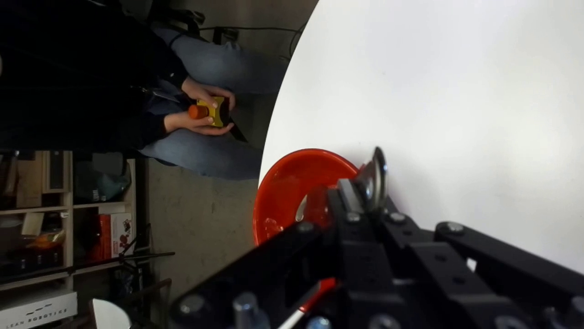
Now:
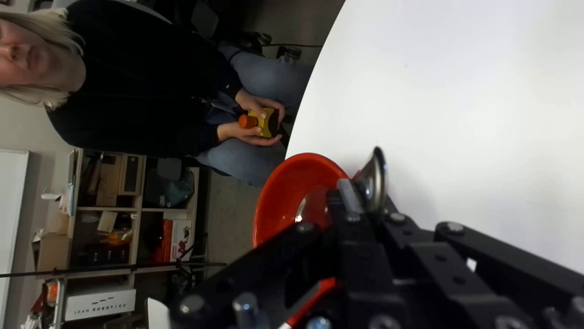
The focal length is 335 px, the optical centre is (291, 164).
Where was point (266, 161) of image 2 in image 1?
[220, 151]
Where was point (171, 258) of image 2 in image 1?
[113, 254]
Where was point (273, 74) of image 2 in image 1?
[221, 61]
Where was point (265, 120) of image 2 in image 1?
[216, 109]
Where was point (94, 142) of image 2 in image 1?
[19, 141]
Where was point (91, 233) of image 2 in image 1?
[14, 239]
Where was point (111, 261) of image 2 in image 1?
[42, 266]
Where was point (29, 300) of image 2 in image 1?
out of view
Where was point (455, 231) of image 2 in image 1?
on the gripper
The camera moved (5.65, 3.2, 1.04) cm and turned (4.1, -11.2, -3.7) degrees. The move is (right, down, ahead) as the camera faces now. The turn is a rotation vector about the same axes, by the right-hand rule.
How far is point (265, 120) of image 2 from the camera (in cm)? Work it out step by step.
Match in image 1: (216, 109)
Lens distortion: small
With the camera's turn undone = (216, 109) rotated by (-4.1, 11.2, 3.7) degrees = (286, 132)
Shift in x = 286 − 265 = 21 px
Pixels from centre = 286 − 291 = -5 px
Depth = (focal length × move right − pixels from centre × move ahead) ÷ shift = (335 × 5.65 − (-5) × 1.04) ÷ 21 = (1892.75 − (-5.2)) ÷ 21 = 1897.95 ÷ 21 = 90.4 cm
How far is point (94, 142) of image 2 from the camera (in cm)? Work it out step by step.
Match in image 1: (19, 141)
Lens distortion: small
With the camera's turn undone = (19, 141) rotated by (-4.1, 11.2, 3.7) degrees = (116, 153)
Shift in x = 116 − 94 = 22 px
Pixels from centre = 116 − 291 = -175 px
Depth = (focal length × move right − pixels from centre × move ahead) ÷ shift = (335 × 5.65 − (-175) × 1.04) ÷ 22 = (1892.75 − (-182)) ÷ 22 = 2074.75 ÷ 22 = 94.3 cm
